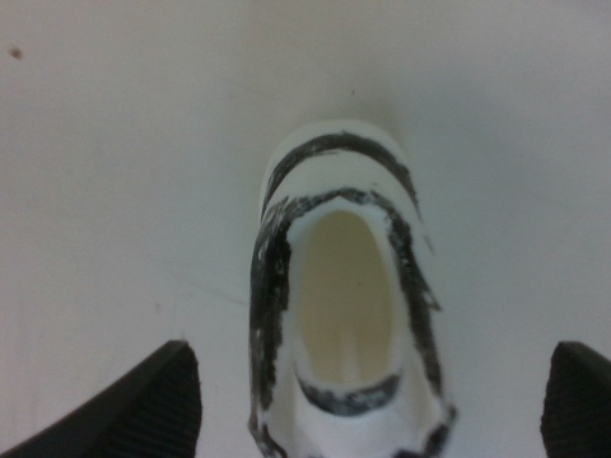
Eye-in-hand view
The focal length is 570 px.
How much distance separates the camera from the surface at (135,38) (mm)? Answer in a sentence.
The distance between the lens and the surface at (135,38) is 175 millimetres.
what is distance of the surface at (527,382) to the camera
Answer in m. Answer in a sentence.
From the viewpoint of this photo, the surface at (527,382) is 0.185 metres away.
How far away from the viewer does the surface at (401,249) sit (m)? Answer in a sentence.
The range from the camera to the surface at (401,249) is 0.146 metres.
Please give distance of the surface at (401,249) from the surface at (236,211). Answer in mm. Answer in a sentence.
The direct distance between the surface at (401,249) and the surface at (236,211) works out to 58 millimetres.
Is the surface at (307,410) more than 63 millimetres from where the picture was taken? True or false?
True.
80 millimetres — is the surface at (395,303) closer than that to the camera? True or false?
False.
